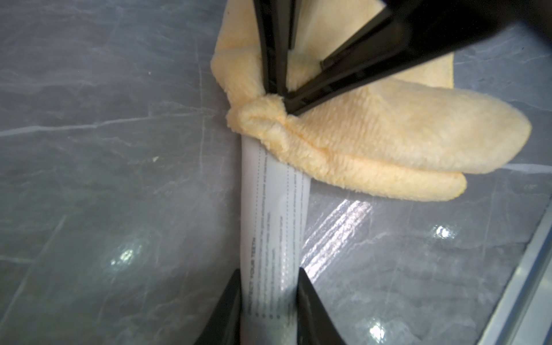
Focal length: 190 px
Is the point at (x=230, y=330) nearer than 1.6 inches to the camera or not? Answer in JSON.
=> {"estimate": false}
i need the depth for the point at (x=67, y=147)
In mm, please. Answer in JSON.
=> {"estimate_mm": 95}
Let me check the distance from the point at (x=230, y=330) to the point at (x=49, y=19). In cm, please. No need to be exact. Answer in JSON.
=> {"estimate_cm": 17}
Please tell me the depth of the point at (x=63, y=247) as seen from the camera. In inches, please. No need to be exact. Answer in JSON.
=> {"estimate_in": 3}
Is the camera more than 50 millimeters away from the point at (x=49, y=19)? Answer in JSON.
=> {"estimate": true}
